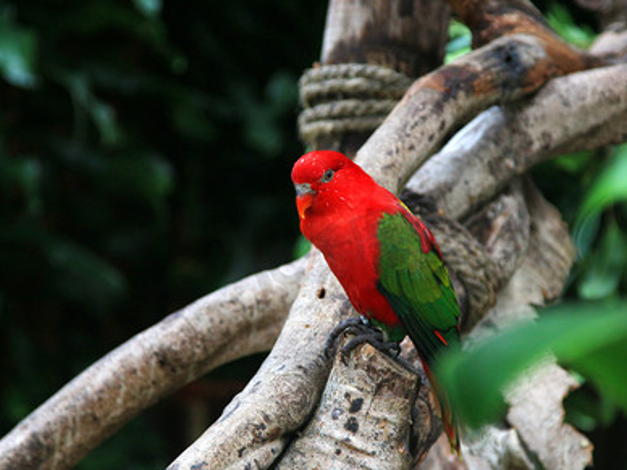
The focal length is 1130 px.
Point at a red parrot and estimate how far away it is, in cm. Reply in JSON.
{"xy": [378, 260], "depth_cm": 92.1}
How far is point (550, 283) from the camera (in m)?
1.190
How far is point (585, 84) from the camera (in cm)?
119.5
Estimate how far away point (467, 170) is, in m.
1.103
